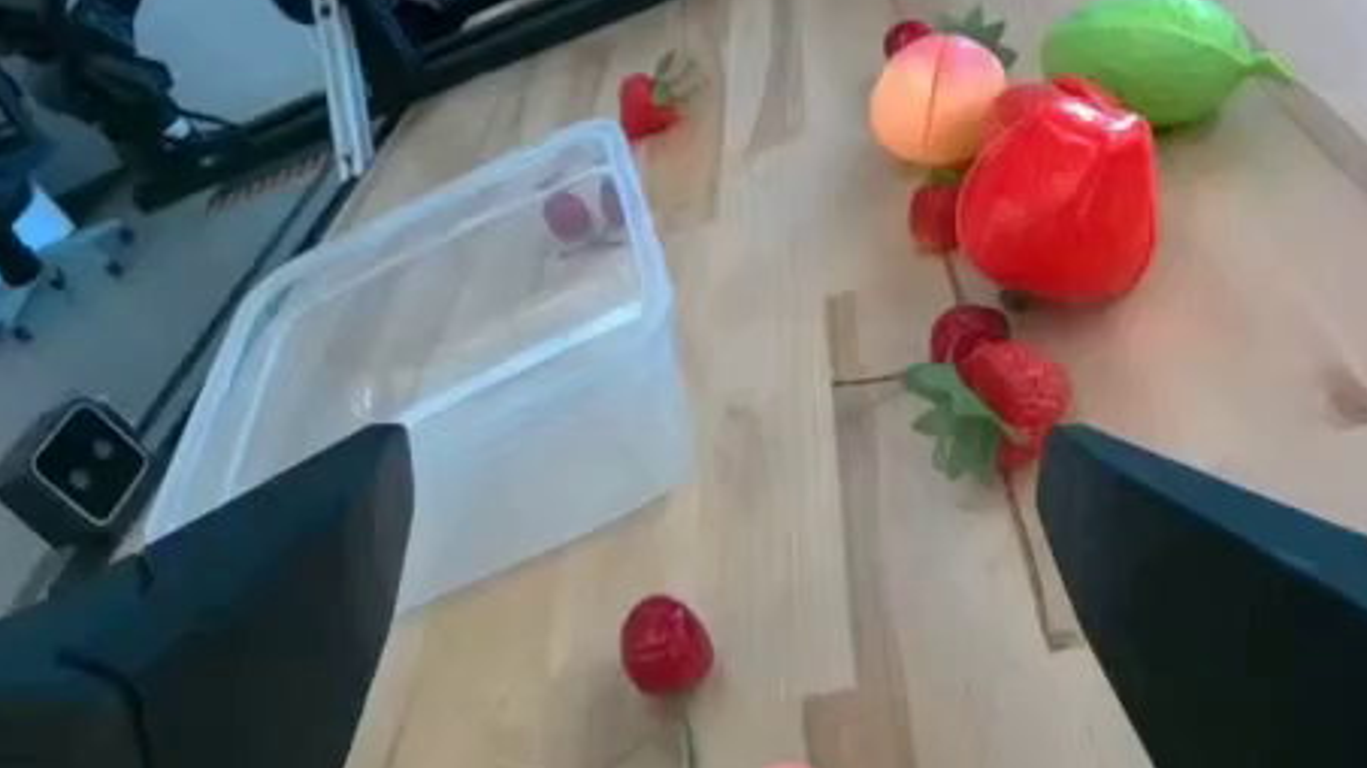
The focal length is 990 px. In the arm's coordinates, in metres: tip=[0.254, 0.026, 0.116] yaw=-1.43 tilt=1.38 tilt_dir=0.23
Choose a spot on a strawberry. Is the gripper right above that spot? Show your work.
Strawberry: pixel (1017, 379)
Where the gripper would land: below the image
Error right in the image ≈ 0.042 m
Error up in the image ≈ 0.118 m
Image right, in the arm's axes = (cos(yaw), sin(yaw)) = (cos(-1.43), sin(-1.43)) = (0.140, -0.990)
Image up, in the arm's axes = (-sin(yaw), cos(yaw)) = (0.990, 0.140)
Move = error right × image right + error up × image up = 0.042 × (0.140, -0.990) + 0.118 × (0.990, 0.140) = (0.123, -0.025) m
Target = tip + move = (0.254, 0.026) + (0.123, -0.025) = (0.377, 0.001) m
Length of the move = √(0.123² + (-0.025)²) = 0.126 m
Lined up (within 0.02 m)? 0.126 ≥ 0.02, so no
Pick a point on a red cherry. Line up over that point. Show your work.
Red cherry: pixel (660, 636)
Where the gripper would land: below the image
Error right in the image ≈ -0.060 m
Error up in the image ≈ 0.077 m
Image right, in the arm's axes = (cos(yaw), sin(yaw)) = (cos(-1.43), sin(-1.43)) = (0.140, -0.990)
Image up, in the arm's axes = (-sin(yaw), cos(yaw)) = (0.990, 0.140)
Move = error right × image right + error up × image up = -0.060 × (0.140, -0.990) + 0.077 × (0.990, 0.140) = (0.068, 0.070) m
Target = tip + move = (0.254, 0.026) + (0.068, 0.070) = (0.322, 0.096) m
Length of the move = √(0.068² + 0.070²) = 0.098 m
Lined up already (within 0.02 m)? 0.098 ≥ 0.02, so no
